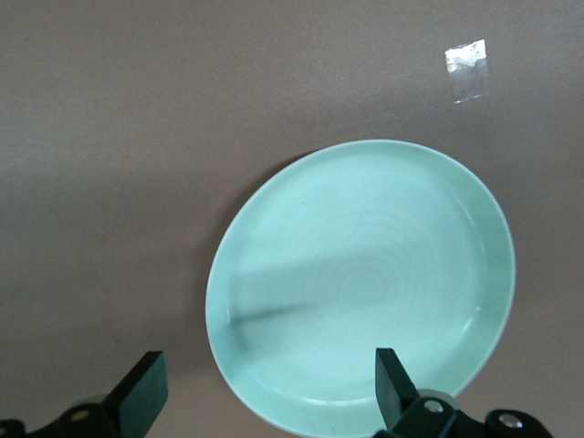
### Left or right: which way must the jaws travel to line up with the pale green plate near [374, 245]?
Right

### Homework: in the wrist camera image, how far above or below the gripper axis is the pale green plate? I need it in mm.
44 mm up

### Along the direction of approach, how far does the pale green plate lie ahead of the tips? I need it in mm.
Approximately 51 mm

